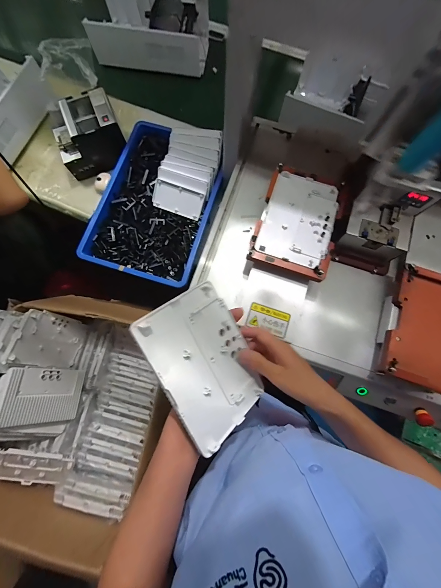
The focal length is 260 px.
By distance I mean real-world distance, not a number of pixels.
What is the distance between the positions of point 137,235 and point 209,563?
0.644 m

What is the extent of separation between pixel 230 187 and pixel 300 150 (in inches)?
7.53

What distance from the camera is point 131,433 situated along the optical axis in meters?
0.715

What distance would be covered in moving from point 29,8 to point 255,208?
4.798 ft

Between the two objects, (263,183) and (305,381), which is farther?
(263,183)

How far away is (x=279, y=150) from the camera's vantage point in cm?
63.2

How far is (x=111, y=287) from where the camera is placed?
1190 mm

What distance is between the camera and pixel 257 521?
20.2 cm

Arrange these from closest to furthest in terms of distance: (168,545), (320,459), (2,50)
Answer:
(320,459) < (168,545) < (2,50)

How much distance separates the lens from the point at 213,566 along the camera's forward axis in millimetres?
183

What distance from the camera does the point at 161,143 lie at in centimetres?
72.9

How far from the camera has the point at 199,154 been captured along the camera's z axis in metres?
0.679

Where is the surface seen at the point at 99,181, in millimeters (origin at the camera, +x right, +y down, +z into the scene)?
(-351, -327, 743)

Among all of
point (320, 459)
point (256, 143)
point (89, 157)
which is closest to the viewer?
point (320, 459)

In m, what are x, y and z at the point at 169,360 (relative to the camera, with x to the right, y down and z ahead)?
(-0.061, 0.078, 0.302)

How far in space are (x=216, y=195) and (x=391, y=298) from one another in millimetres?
470

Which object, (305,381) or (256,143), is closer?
(305,381)

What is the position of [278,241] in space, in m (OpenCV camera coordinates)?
(0.115, -0.104, 0.510)

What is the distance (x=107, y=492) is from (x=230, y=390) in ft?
1.854

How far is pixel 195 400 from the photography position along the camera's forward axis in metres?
0.313

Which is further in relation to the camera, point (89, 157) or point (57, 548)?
point (89, 157)

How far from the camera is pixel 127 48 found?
0.786 meters

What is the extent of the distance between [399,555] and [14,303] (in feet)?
2.687
